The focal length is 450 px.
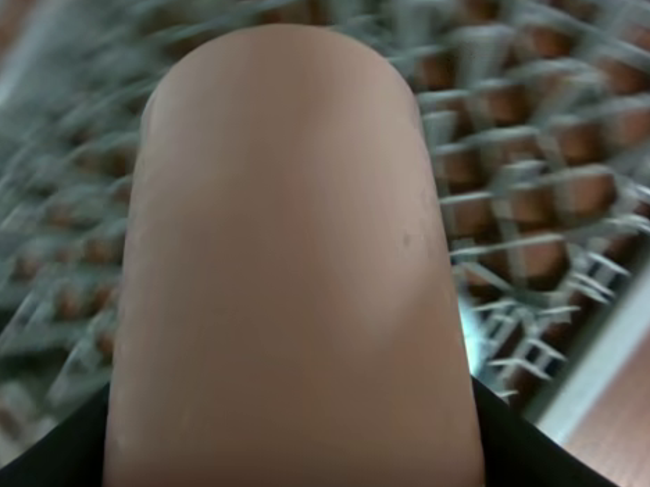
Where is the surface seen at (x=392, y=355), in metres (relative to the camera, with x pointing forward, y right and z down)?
(0.073, 0.011, 0.018)

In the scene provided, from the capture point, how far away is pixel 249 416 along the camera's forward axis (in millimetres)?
64

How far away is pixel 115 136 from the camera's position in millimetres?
369

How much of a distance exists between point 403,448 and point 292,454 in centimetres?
1.7

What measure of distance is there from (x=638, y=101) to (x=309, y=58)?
0.997 feet

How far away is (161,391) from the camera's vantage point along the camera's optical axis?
0.07m

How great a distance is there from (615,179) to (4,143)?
1.552 ft

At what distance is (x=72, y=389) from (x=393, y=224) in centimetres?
37.0

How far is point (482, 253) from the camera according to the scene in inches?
12.32

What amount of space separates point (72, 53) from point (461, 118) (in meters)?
0.31

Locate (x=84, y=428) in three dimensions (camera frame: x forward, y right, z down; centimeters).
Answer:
(6.8, -3.8, 2.9)

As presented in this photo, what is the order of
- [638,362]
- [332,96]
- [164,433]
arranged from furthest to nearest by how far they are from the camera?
[638,362] → [332,96] → [164,433]

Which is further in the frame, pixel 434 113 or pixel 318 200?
pixel 434 113

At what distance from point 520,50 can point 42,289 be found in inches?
16.61

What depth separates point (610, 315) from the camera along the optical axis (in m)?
0.29

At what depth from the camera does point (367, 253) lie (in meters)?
0.08

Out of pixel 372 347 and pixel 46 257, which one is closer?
pixel 372 347

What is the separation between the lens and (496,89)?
31.2 centimetres

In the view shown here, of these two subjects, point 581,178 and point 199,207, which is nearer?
point 199,207

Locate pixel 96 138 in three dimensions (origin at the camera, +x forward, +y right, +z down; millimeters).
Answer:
(372, -195, -90)

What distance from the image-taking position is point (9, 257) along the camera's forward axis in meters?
0.39

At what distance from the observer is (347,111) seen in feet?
0.28

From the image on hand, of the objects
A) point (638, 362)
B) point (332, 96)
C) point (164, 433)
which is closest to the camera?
point (164, 433)
